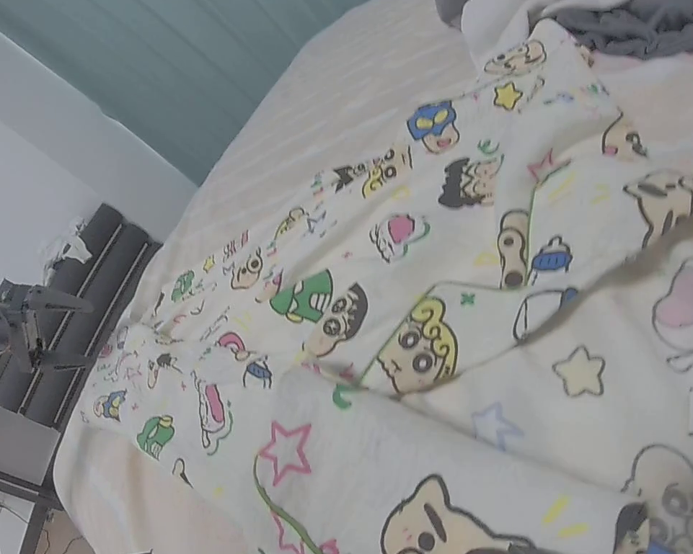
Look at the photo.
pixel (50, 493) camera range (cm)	143
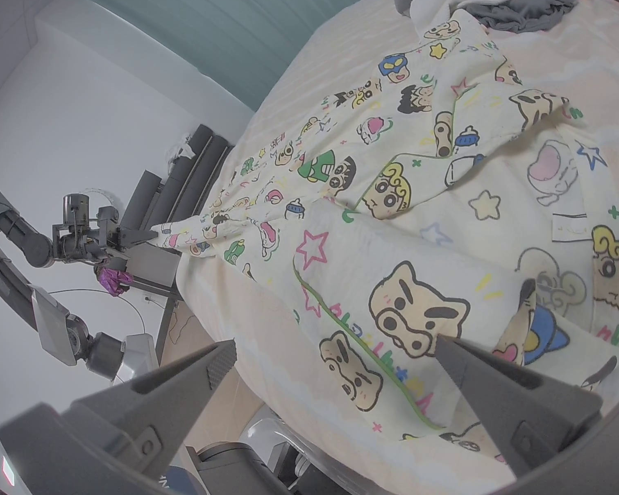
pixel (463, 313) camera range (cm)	8
